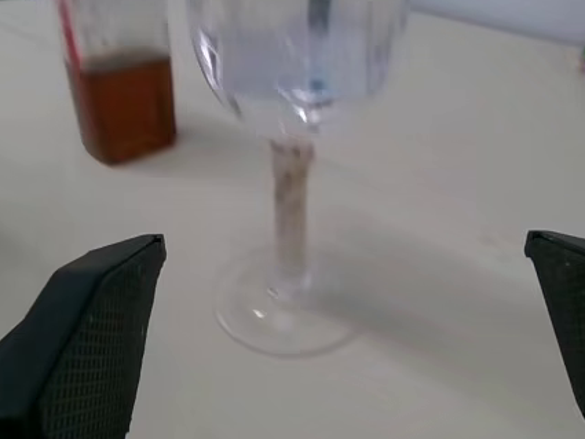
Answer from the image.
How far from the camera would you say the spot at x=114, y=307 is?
~7.6 cm.
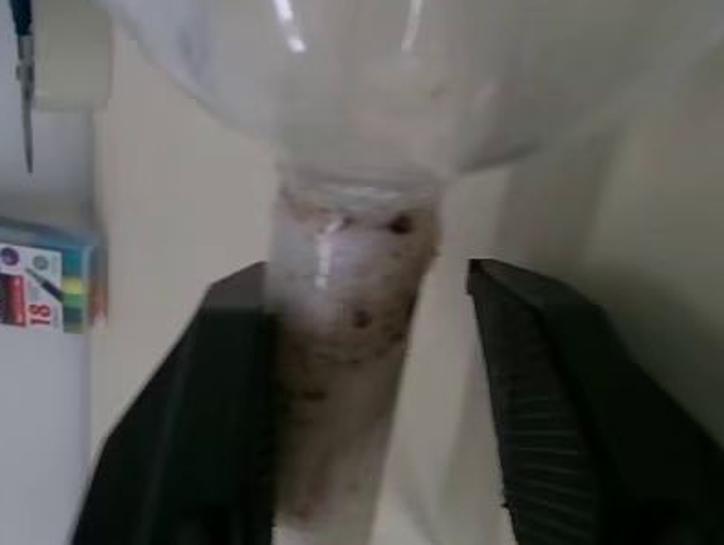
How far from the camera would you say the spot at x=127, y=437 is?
~6.4 cm.
